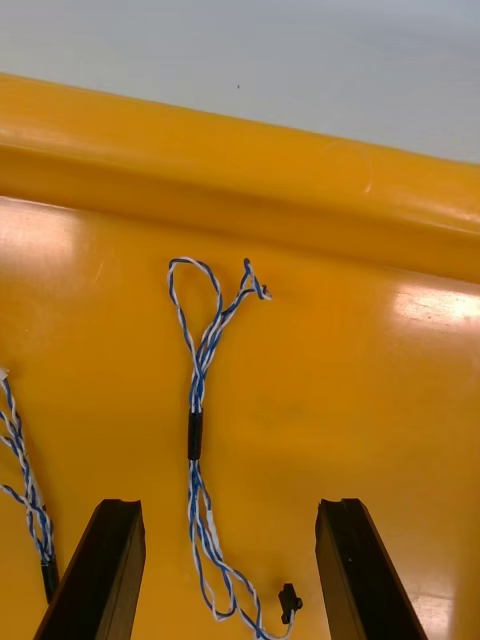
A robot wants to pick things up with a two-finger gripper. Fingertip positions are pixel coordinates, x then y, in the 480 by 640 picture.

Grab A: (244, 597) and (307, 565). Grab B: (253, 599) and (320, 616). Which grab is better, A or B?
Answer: B

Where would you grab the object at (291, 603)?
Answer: [[252, 600], [321, 615]]

